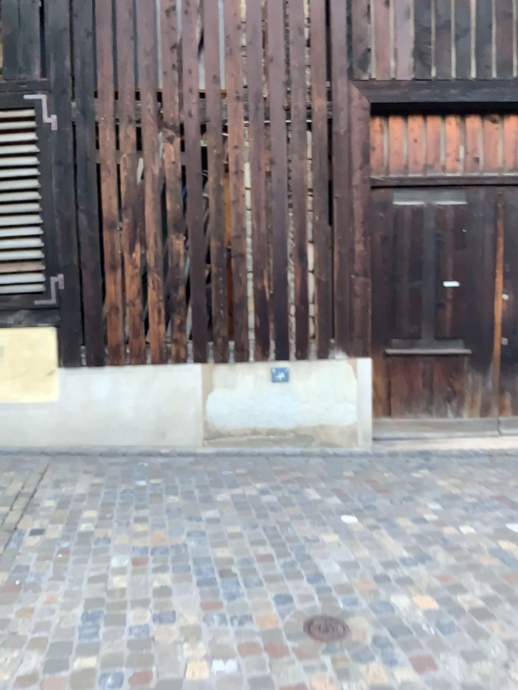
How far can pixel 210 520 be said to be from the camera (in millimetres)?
3410

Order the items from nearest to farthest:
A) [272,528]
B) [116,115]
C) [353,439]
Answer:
[272,528] < [116,115] < [353,439]

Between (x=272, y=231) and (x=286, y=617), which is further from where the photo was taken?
(x=272, y=231)

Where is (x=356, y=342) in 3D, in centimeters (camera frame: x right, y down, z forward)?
(83, 4, 490)

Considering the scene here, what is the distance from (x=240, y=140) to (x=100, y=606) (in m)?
3.62

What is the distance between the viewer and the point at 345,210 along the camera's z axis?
4801 mm

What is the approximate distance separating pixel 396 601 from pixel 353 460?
2135 millimetres

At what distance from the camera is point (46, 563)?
2857 mm

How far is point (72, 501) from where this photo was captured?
3641 millimetres

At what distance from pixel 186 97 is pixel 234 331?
1.93m

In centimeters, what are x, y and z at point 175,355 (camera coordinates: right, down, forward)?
(-69, 15, 482)

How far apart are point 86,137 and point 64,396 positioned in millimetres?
2087

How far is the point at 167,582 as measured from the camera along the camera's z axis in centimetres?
269

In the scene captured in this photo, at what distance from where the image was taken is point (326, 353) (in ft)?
16.1

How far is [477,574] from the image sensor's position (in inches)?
109

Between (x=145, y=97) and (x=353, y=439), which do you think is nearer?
(x=145, y=97)

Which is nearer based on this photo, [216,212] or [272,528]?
[272,528]

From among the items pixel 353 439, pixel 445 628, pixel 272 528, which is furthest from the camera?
pixel 353 439

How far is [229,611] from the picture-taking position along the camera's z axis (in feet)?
8.05

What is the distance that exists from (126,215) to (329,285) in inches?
69.3

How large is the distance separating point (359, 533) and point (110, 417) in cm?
239

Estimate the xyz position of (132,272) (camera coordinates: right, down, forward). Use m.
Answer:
(-1.02, -0.53, 4.74)

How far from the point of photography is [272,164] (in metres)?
4.79
